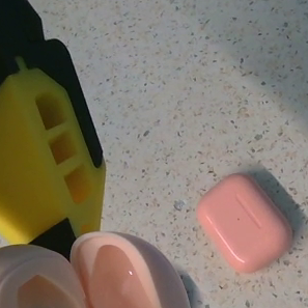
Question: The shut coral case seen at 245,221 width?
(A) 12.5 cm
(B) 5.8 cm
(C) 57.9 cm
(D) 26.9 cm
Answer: B

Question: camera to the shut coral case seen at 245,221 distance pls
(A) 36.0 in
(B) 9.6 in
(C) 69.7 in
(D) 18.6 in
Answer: B

